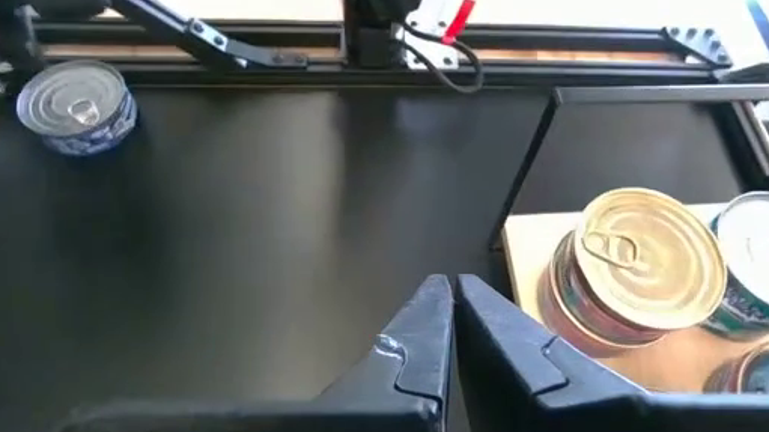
**Question:** Work out which of the gold lid seen at (646, 244) and the can seen at (77, 109) is closer to the camera. Format: JSON
**Answer:** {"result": "gold lid"}

**Question:** 50mm of clearance, enough for the can seen at (77, 109)? Format: JSON
**Answer:** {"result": false}

**Question:** Edge to edge, how wide is the gold lid seen at (646, 244) in mm? Format: JSON
**Answer:** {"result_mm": 86}

